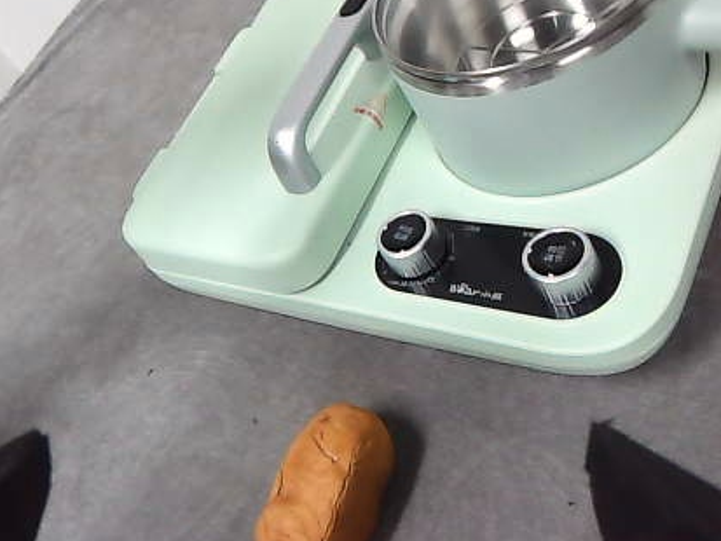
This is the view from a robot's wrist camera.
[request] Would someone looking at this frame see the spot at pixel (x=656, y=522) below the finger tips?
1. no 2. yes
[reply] 2. yes
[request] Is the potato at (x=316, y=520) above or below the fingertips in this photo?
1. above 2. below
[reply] 2. below
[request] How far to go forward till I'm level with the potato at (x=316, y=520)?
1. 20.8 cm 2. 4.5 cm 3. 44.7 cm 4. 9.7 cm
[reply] 1. 20.8 cm
